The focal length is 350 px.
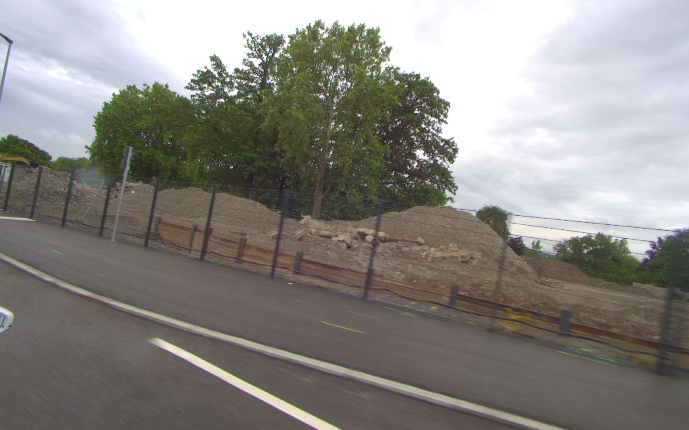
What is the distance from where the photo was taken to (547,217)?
6021mm

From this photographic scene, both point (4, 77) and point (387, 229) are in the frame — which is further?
point (387, 229)

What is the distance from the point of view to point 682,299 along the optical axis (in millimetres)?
5328

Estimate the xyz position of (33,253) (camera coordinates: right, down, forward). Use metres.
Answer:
(-6.56, 0.58, 7.42)

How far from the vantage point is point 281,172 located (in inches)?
1579

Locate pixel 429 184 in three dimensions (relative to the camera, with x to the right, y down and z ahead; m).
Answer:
(10.43, -4.88, 44.32)

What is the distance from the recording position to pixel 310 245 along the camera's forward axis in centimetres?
2321

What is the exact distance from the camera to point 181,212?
32925 mm

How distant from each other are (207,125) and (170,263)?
34305mm

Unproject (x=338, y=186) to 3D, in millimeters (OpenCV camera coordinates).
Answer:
(-918, -4234, 40574)

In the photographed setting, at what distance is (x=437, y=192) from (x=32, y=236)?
123 feet

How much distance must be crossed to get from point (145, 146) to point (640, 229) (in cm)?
8011

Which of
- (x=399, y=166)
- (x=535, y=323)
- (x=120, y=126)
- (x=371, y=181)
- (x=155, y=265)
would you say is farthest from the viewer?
(x=120, y=126)

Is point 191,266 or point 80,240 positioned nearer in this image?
point 191,266

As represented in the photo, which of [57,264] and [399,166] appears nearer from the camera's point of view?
[57,264]

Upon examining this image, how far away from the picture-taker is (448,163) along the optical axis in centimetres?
4285

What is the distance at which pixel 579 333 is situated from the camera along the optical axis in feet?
27.2

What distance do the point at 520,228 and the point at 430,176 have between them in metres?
41.5

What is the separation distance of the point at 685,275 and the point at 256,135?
4311 centimetres

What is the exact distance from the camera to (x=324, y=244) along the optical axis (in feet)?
75.6

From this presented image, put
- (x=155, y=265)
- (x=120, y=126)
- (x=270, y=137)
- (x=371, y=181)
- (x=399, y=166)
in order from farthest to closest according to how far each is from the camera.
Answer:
(x=120, y=126)
(x=399, y=166)
(x=270, y=137)
(x=371, y=181)
(x=155, y=265)

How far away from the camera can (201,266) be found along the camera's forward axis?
8.83 metres

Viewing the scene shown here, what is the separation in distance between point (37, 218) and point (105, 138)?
64785 millimetres
